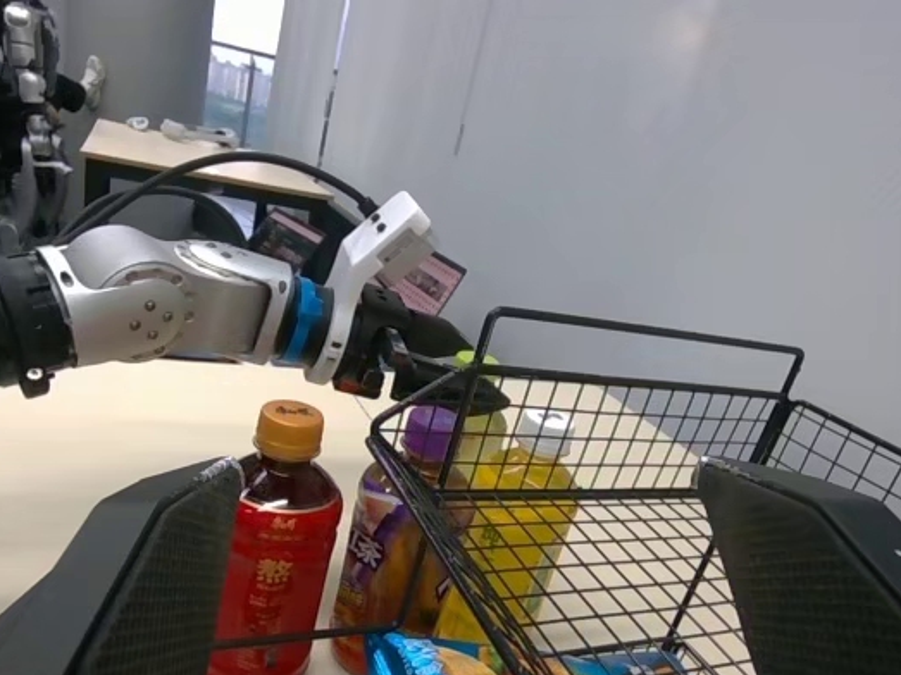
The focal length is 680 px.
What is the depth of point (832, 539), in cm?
7.0
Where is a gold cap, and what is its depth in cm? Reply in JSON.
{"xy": [290, 426], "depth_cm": 29.5}
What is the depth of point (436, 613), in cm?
36.5
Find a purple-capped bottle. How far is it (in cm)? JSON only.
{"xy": [386, 534], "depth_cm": 34.6}
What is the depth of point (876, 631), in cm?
6.5
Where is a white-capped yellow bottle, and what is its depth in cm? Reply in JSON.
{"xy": [543, 520], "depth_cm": 35.0}
